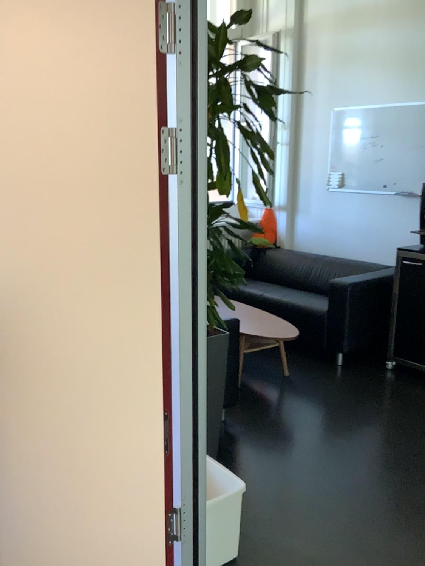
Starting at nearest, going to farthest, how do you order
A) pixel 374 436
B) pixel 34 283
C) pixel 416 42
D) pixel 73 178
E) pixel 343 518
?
1. pixel 73 178
2. pixel 34 283
3. pixel 343 518
4. pixel 374 436
5. pixel 416 42

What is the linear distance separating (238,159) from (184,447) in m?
1.31

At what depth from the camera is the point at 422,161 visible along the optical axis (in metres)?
4.66

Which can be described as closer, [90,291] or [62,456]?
[90,291]

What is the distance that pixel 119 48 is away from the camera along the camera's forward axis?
5.25 ft

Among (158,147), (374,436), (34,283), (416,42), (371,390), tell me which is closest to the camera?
(158,147)

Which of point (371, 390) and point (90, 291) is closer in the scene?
point (90, 291)

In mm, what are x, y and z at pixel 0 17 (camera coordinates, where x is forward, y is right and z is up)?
(1781, -617, 771)

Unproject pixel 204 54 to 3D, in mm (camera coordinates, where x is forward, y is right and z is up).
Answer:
(2283, -31, 849)

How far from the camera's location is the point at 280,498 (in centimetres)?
276

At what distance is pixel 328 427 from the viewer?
351cm

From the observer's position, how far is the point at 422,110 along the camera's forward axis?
4.59 metres

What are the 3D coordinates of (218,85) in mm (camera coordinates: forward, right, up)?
(2528, 24, 814)

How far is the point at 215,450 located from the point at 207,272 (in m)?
0.89

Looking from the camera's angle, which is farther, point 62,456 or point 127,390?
point 62,456

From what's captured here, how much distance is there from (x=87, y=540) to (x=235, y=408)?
1.83 m

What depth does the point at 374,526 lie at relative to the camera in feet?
8.38

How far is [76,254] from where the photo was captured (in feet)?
5.94

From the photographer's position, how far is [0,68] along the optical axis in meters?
1.82

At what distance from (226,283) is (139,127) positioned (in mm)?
1397

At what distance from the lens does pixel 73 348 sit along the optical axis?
1.88 meters

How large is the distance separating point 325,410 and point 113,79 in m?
2.69

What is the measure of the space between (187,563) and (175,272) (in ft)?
3.30
